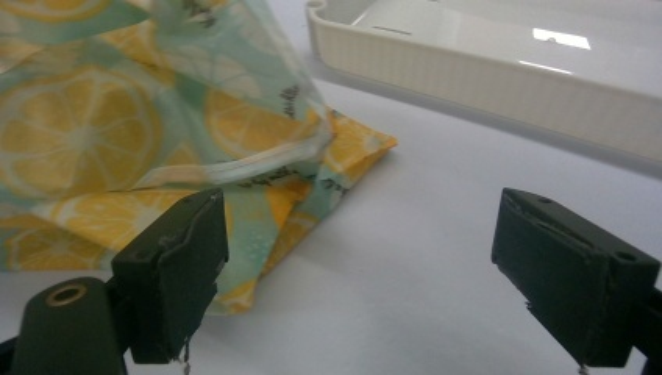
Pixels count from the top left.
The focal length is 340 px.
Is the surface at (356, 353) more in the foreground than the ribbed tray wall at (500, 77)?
Yep.
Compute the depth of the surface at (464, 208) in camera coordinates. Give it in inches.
About 6.8 inches from the camera.
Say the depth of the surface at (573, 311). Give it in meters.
It's roughly 0.069 meters from the lens.
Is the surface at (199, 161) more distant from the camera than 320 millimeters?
Nope.
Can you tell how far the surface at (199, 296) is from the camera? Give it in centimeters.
That's 7.8 centimeters.
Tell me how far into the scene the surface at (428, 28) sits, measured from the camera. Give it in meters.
I'd estimate 0.282 meters.
